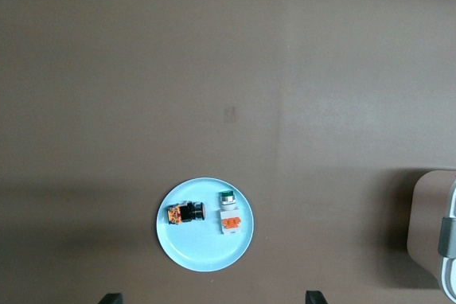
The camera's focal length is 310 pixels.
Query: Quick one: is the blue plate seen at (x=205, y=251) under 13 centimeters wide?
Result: no
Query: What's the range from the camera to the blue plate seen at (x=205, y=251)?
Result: 60.5 centimeters, roughly.
